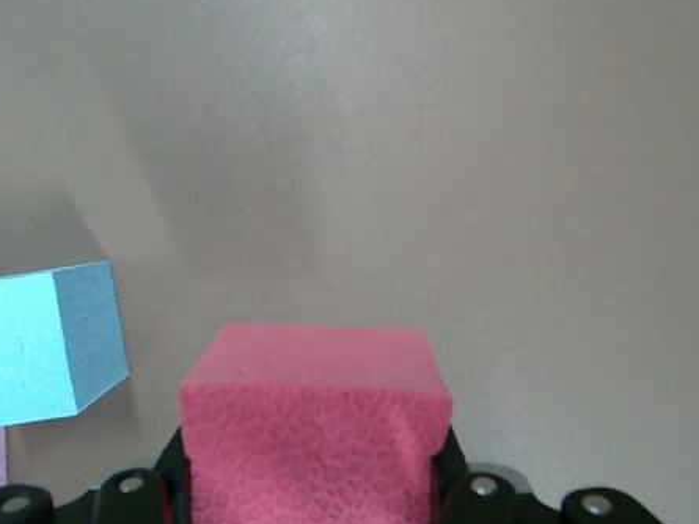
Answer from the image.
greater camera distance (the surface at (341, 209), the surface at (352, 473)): The surface at (341, 209)
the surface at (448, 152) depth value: 0.30 m
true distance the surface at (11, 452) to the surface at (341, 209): 0.21 m
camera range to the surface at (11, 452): 0.32 m
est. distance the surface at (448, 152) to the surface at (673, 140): 0.12 m
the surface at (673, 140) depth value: 0.30 m
